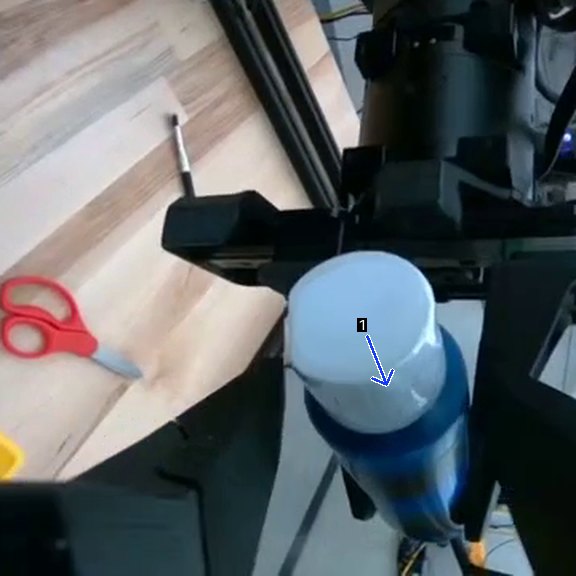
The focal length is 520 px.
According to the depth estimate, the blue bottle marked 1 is 0.087 metres from the camera.
